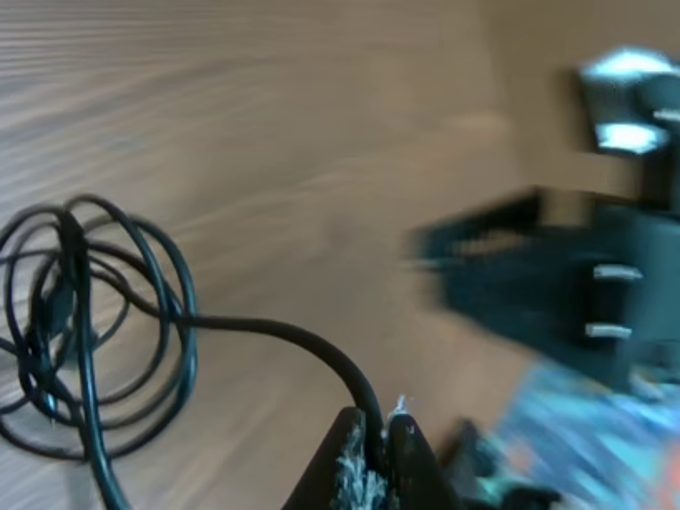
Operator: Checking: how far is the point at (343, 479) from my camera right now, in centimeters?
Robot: about 6.8 cm
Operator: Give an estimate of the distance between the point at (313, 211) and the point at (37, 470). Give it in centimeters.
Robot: about 30.2 cm
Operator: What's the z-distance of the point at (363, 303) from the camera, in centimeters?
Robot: about 57.4 cm
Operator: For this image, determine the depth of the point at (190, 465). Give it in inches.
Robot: about 16.0 in
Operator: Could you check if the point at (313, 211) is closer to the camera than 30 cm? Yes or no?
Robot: no
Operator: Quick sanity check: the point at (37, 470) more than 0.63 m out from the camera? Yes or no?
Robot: no
